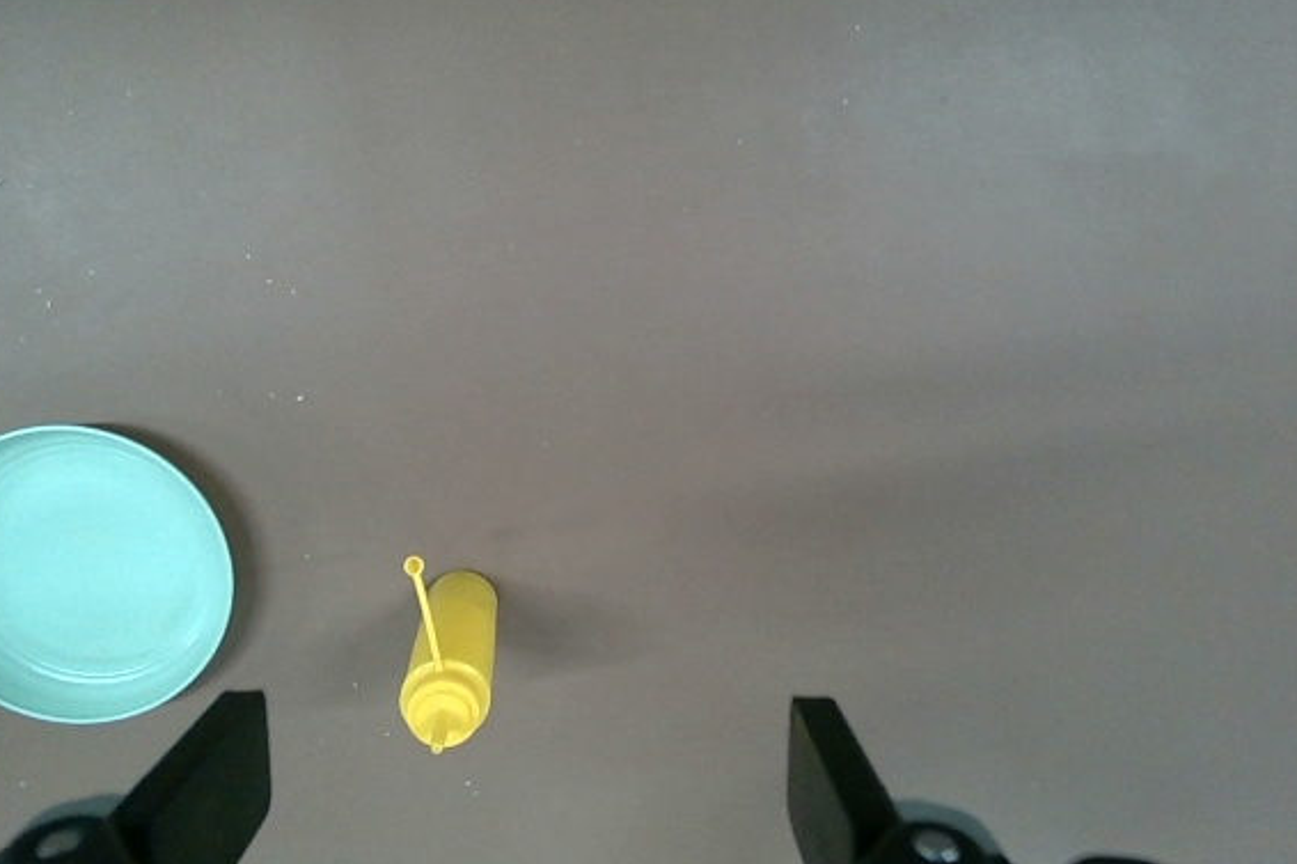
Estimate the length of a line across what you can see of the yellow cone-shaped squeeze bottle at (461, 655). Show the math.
Actual span ≈ 4.4 cm
Edge pixels: (412, 654), (492, 657)
Span in the image = √((492 - 412)² + (657 - 654)²) = 80 px
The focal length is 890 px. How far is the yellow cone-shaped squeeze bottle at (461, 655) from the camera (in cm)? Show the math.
Distance = focal length × actual span / span in the image = 890 × 4.4 / 80 = 49.0 cm
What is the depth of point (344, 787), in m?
0.62
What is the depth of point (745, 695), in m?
0.63
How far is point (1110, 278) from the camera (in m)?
0.60
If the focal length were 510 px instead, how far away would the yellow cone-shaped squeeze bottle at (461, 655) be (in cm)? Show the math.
Distance = focal length × actual span / span in the image = 510 × 4.4 / 80 = 28.1 cm
